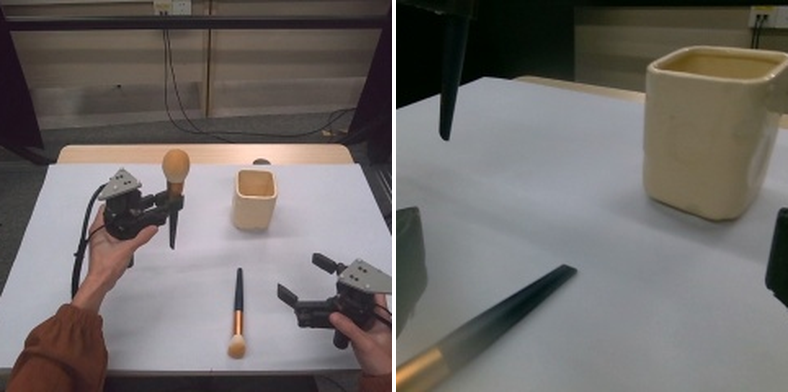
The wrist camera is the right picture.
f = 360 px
1. Can u tell how long the cup @ (708,131) is
Round it.
Approximately 5 inches.
2. Does the cup @ (708,131) have a width larger than 6.3 inches?
No.
3. For this image, determine the depth of the cup @ (708,131). Round it.
Approximately 9 inches.
